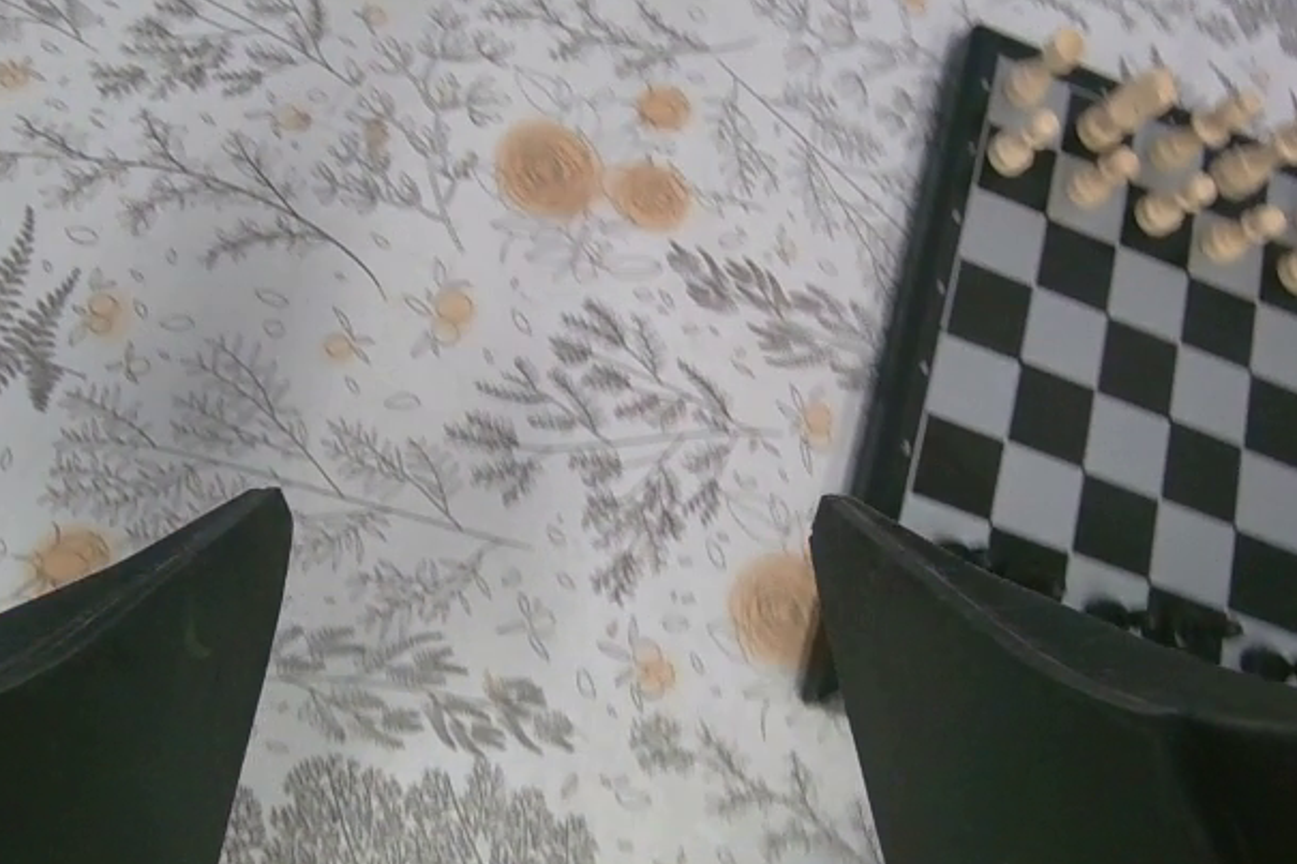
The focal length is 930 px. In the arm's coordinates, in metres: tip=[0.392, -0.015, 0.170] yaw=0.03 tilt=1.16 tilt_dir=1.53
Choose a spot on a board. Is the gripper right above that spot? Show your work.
Board: at (1156, 414)
Going straight down, the gripper lands at: (476, 594)
Gap right in the picture ≈ 0.253 m
Gap up in the picture ≈ 0.068 m
Picture right, in the arm's axes = (cos(yaw), sin(yaw)) = (cos(0.03), sin(0.03)) = (1.000, 0.030)
Picture up, in the arm's axes = (-sin(yaw), cos(yaw)) = (-0.030, 1.000)
Move = gap right * picture right + gap up * picture up = 0.253 * (1.000, 0.030) + 0.068 * (-0.030, 1.000) = (0.251, 0.076) m
New position = tip + move = (0.392, -0.015) + (0.251, 0.076) = (0.643, 0.061) m
Length of the move = sqrt(0.251^2 + 0.076^2) = 0.262 m
Lined up (within 0.02 m)? 0.262 >= 0.02, so no
